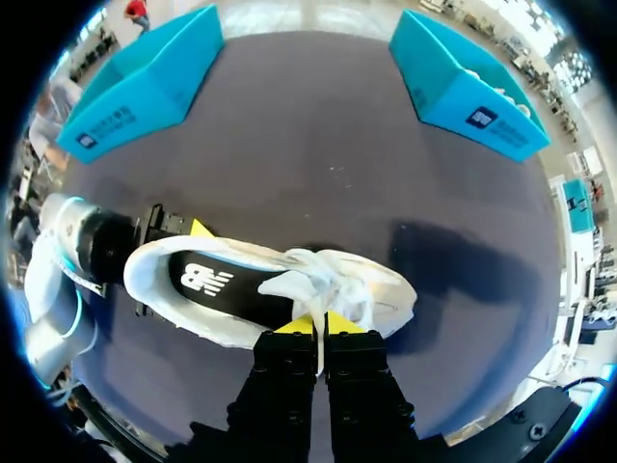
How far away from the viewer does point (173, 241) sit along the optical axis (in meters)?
0.142

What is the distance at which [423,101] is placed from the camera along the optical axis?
26.2cm

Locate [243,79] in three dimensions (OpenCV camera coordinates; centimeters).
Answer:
(-14.4, -28.8, 26.7)

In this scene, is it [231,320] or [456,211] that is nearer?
[231,320]

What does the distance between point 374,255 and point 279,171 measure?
0.529 feet

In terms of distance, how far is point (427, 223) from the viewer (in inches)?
10.23

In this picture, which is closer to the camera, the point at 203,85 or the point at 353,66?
the point at 203,85

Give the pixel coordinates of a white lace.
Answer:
(320, 340)

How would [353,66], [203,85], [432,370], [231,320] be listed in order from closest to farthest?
[231,320]
[432,370]
[203,85]
[353,66]

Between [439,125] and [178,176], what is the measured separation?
0.443 metres

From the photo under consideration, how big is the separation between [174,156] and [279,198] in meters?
0.194

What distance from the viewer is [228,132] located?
250 mm

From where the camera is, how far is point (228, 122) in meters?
0.252

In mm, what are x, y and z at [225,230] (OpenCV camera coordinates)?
(-120, -9, 232)

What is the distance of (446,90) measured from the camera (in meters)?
0.200

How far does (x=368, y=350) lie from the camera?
0.076 m

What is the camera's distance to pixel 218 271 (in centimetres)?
18.3

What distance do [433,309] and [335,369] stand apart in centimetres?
23.7
